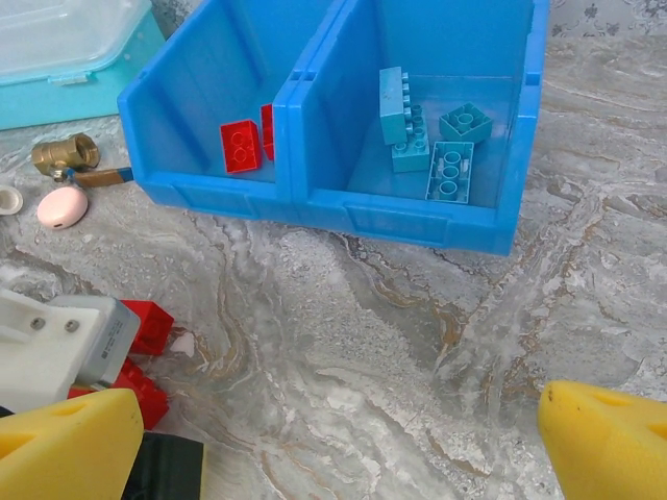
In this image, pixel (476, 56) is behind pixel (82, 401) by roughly 31.0 cm.
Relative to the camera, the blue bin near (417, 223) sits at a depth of 27.6 cm.
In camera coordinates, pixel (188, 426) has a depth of 27.7 cm.
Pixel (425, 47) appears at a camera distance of 40.0 cm.
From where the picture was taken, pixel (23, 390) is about 17.0 cm away.
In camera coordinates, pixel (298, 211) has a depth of 30.8 cm.
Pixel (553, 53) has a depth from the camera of 41.3 cm.
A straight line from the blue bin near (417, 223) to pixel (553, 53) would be 28.4 cm long.
